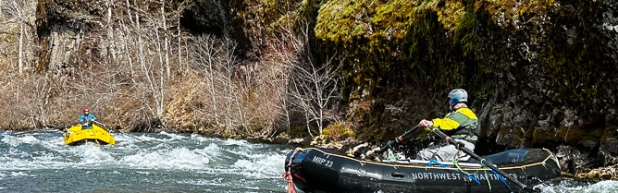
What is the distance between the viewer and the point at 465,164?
517 inches

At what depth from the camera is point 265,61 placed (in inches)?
1194

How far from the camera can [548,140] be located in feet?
55.7

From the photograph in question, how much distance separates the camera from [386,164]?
12775mm

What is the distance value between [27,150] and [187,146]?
4332 mm

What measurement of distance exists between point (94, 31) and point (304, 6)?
18.9 meters

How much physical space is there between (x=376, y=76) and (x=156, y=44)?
17926 mm

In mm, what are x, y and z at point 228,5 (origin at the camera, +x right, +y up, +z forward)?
(-3411, 3891, 36633)

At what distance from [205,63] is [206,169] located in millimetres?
17753

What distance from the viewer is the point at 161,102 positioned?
3597cm

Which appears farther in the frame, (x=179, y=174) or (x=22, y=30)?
(x=22, y=30)

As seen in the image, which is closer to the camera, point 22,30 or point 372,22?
point 372,22

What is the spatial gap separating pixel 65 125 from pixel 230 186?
2734 centimetres

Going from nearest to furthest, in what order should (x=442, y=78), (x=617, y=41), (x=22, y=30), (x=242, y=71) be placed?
(x=617, y=41) → (x=442, y=78) → (x=242, y=71) → (x=22, y=30)

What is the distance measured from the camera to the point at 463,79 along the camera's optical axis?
19.7m

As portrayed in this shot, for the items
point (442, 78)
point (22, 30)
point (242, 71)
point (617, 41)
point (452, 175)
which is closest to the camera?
point (452, 175)

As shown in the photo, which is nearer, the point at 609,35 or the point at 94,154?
the point at 609,35

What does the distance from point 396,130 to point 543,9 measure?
5955mm

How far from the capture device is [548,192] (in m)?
13.0

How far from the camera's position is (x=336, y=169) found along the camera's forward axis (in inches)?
499

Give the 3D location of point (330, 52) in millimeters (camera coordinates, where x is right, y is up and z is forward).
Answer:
(606, 1274, 24935)

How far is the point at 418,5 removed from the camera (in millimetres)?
21964

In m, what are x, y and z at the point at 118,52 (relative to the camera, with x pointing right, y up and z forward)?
(-9.50, 2.21, 42.74)
